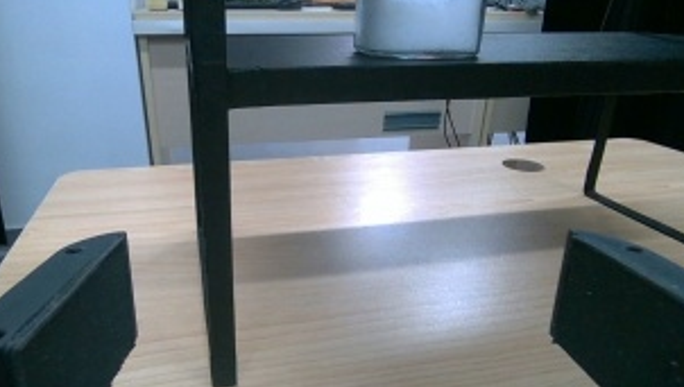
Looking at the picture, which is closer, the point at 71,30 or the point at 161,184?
the point at 161,184

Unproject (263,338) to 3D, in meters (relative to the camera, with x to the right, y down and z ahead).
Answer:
(-0.046, 0.085, 0.281)

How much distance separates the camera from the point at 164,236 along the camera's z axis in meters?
0.402

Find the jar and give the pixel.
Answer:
[422, 5]

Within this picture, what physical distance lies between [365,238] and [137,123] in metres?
1.367

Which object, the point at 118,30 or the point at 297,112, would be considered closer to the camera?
the point at 118,30

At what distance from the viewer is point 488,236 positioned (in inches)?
17.04

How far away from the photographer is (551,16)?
1.558 meters

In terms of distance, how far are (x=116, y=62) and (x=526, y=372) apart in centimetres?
154.3

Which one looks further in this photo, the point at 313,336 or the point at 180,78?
the point at 180,78

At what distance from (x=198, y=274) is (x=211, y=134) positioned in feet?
0.611

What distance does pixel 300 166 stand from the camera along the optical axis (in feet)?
1.975

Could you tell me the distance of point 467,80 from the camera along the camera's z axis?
21.1cm

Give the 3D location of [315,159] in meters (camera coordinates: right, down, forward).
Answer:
(-0.035, -0.043, 0.633)

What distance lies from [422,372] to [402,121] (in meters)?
1.660

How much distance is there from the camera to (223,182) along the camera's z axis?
19.5 centimetres

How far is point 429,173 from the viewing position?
0.594 metres

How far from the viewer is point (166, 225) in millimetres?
422
